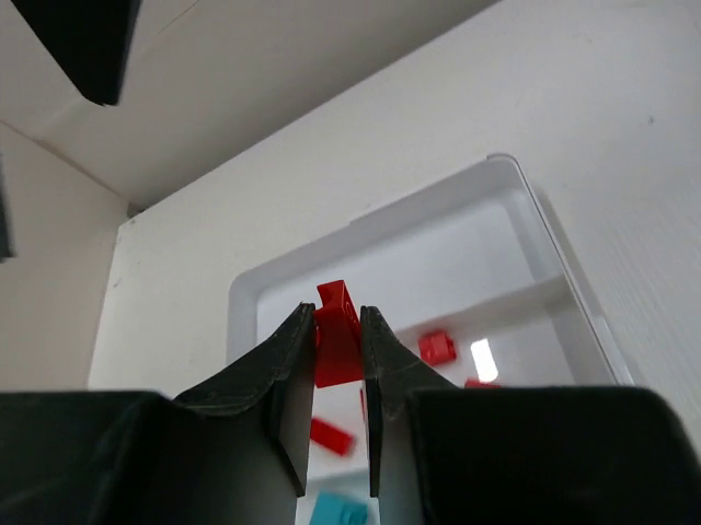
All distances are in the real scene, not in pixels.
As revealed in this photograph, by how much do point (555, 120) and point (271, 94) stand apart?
0.345 metres

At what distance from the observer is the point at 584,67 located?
1.147 feet

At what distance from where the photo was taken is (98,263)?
0.567 meters

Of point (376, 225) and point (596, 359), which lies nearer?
point (596, 359)

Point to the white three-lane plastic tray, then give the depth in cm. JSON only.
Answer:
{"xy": [504, 166], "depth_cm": 30.4}

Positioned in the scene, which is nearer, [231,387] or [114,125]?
[231,387]

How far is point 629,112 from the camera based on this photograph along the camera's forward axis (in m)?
0.314

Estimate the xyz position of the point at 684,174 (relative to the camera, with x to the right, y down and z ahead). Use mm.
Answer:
(216, -62, 276)

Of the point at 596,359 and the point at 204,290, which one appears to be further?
the point at 204,290

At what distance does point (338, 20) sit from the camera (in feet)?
1.549

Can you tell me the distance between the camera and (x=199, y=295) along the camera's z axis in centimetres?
46.2

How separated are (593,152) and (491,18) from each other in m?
0.208

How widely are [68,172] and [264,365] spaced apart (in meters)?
0.630

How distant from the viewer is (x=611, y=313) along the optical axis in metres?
0.262

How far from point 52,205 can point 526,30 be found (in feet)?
1.903

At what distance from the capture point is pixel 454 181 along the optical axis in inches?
12.52

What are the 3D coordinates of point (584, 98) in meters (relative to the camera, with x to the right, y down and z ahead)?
(0.183, -0.135, 0.337)

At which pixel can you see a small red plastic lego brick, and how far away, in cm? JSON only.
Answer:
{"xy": [337, 348], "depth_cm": 10.3}

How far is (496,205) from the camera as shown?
0.328 meters
